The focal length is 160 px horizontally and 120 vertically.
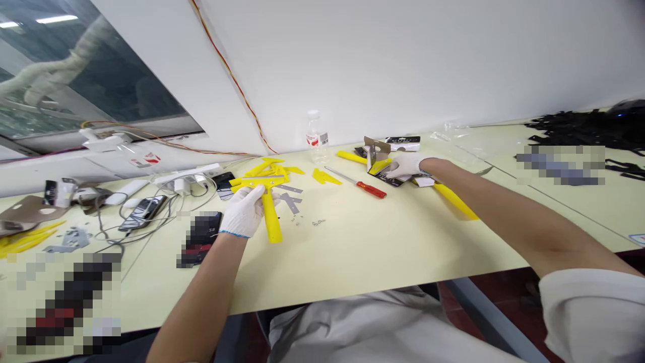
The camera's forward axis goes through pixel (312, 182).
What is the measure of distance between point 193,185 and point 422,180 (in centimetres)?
73.5

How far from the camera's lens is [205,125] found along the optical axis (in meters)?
0.536

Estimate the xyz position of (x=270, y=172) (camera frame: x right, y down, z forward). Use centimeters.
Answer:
(-14.4, -4.4, 55.3)

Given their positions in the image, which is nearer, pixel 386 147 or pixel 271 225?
pixel 271 225

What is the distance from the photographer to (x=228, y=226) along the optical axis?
0.943 feet

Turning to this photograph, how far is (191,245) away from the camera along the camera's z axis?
410 mm

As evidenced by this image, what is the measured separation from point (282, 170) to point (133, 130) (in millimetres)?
608

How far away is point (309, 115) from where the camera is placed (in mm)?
442

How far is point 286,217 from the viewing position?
0.426 m

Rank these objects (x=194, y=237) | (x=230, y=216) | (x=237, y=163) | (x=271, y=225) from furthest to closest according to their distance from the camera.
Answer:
(x=237, y=163), (x=194, y=237), (x=271, y=225), (x=230, y=216)

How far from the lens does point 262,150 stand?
2.161 ft

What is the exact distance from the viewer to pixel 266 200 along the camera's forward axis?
0.354 metres

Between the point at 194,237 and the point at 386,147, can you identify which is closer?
the point at 194,237

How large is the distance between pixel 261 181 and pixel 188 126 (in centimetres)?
53.9

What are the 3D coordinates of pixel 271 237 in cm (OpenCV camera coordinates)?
(-8.4, 15.0, 32.8)

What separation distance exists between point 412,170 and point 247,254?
1.503 ft

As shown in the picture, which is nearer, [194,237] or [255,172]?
[194,237]

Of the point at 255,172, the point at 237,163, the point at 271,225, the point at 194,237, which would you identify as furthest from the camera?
the point at 237,163

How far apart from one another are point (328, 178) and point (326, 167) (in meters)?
0.071

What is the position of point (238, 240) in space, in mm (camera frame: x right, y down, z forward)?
(-136, 142, 295)

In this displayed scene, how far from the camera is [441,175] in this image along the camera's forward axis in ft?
1.113

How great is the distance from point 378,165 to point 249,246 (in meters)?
0.475

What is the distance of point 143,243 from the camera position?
0.409 metres
